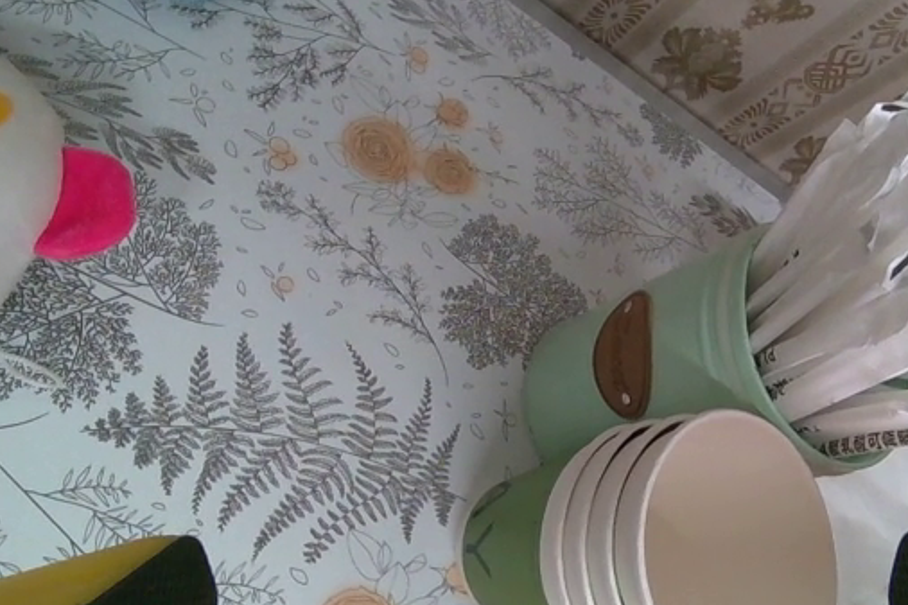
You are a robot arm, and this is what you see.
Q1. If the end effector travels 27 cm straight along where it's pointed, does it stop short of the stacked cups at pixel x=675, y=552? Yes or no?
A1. No.

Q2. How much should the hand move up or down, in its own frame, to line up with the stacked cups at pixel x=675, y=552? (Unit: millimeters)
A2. 109 mm down.

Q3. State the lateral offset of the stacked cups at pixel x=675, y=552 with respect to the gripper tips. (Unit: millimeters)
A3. 46 mm to the right.

